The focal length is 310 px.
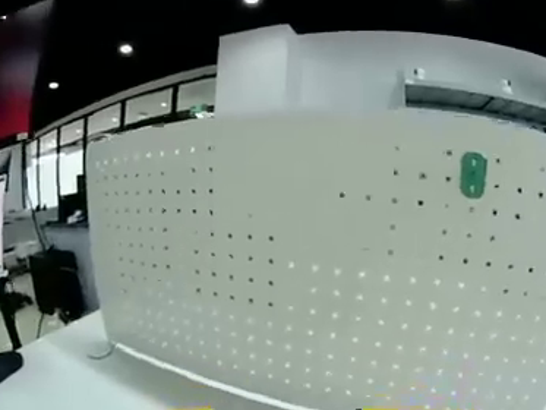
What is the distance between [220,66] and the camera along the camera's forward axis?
2846 mm

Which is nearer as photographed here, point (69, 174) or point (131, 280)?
point (131, 280)

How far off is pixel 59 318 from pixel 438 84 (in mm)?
3524

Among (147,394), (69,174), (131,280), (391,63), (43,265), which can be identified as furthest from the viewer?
(69,174)

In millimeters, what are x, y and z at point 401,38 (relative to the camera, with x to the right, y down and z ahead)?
(1165, -1645, 2464)

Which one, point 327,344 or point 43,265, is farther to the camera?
point 43,265

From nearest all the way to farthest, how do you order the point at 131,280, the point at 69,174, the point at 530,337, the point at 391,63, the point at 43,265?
the point at 530,337 < the point at 131,280 < the point at 43,265 < the point at 391,63 < the point at 69,174

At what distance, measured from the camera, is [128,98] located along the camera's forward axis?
14.104ft

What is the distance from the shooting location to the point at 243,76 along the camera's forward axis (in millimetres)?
2762

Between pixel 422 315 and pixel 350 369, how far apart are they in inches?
4.24

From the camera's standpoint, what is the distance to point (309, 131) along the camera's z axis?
315 millimetres

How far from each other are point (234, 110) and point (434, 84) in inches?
68.17

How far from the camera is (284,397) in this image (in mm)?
351

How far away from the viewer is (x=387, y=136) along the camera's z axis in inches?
11.20

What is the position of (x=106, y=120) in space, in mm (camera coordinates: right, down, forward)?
(-2766, -1535, 4554)

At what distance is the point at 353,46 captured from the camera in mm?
2633

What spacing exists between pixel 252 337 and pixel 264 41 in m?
2.911

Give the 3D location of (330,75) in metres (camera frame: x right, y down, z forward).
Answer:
(0.514, -1.246, 2.721)

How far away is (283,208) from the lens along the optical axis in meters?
0.332

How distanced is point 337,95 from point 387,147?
8.688 ft

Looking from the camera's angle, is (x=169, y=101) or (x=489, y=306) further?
(x=169, y=101)

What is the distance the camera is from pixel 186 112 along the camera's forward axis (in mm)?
3875

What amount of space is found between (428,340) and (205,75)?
13.284 feet
